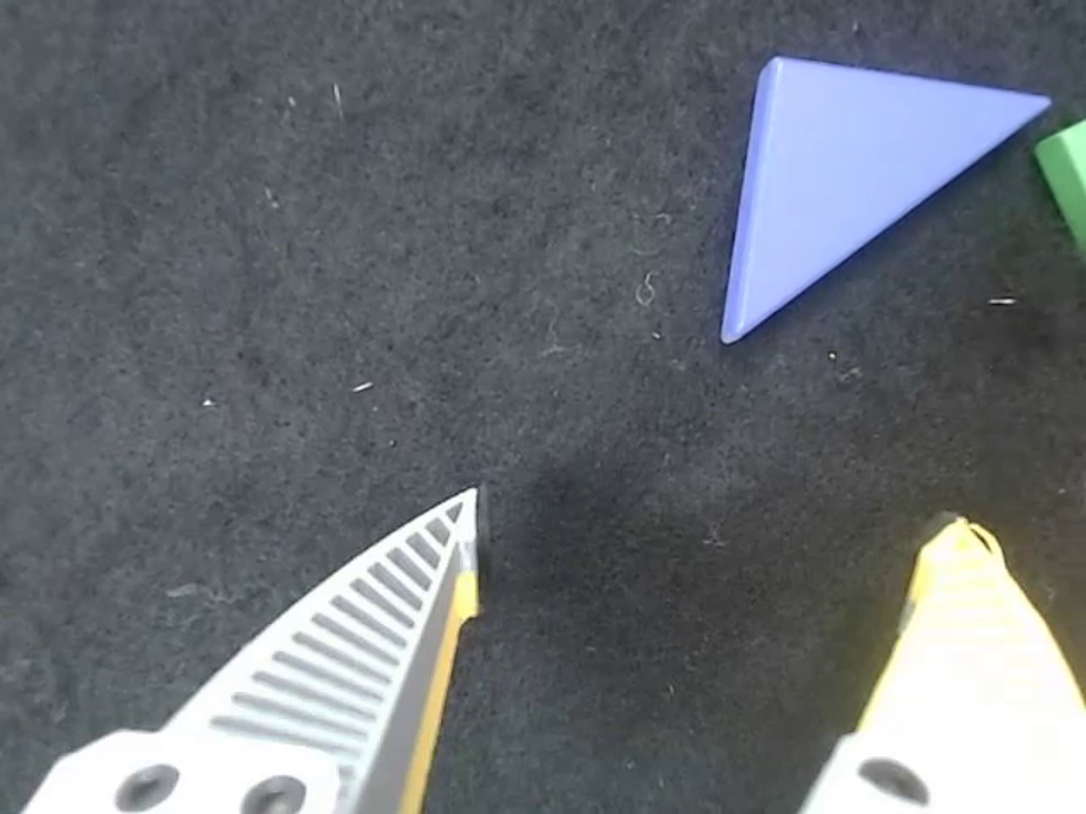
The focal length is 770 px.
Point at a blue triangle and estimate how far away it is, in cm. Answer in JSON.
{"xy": [854, 144], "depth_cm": 12.9}
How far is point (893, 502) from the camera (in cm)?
13.9
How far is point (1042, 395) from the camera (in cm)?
13.8
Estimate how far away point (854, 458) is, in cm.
13.9
